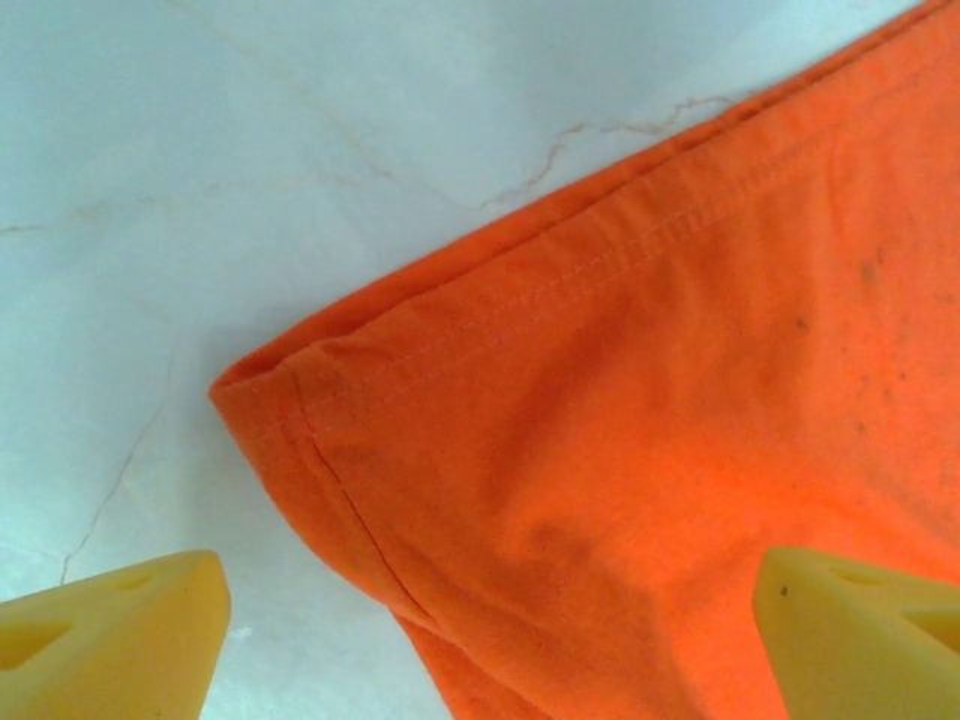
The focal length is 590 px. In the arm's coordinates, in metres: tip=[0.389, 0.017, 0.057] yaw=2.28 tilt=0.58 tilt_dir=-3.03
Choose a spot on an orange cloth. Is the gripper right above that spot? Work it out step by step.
Orange cloth: pixel (551, 435)
Where the gripper would land: (434, 526)
Offset right in the picture ≈ 0.028 m
Offset up in the picture ≈ 0.018 m
Picture right, in the arm's axes = (cos(yaw), sin(yaw)) = (cos(2.28), sin(2.28)) = (-0.651, 0.759)
Picture up, in the arm's axes = (-sin(yaw), cos(yaw)) = (-0.759, -0.651)
Move = offset right * picture right + offset up * picture up = 0.028 * (-0.651, 0.759) + 0.018 * (-0.759, -0.651) = (-0.032, 0.010) m
Target = tip + move = (0.389, 0.017) + (-0.032, 0.010) = (0.357, 0.027) m
Distance to move = sqrt((-0.032)^2 + 0.010^2) = 0.034 m
Lined up (within 0.02 m)? 0.034 >= 0.02, so no
